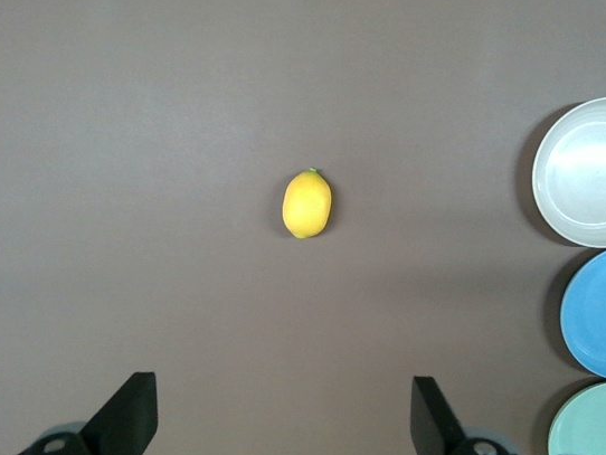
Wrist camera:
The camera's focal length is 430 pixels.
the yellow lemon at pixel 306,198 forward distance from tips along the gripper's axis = 391 millimetres
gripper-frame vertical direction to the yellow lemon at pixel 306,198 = up
